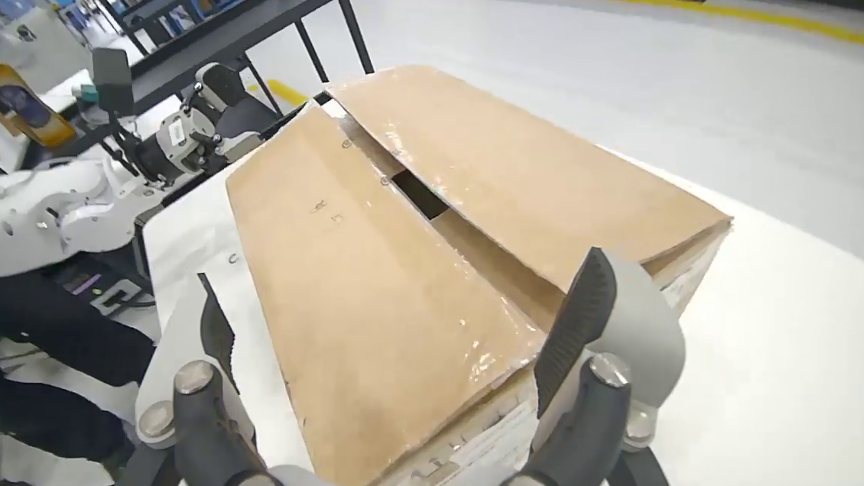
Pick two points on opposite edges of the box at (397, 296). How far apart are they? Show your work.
Actual size ≈ 23.3 cm
Edges: (290, 397), (571, 134)
Size in the image = √((571 - 290)² + (397 - 134)²) = 385 px
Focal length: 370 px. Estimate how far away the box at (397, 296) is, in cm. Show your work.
Distance = focal length · actual size / size in the image = 370 · 23.3 / 385 = 22.4 cm
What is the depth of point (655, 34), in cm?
161.1
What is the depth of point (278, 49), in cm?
292.1
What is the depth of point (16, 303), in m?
0.757
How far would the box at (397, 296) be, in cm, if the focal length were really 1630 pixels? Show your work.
Distance = focal length · actual size / size in the image = 1630 · 23.3 / 385 = 98.6 cm
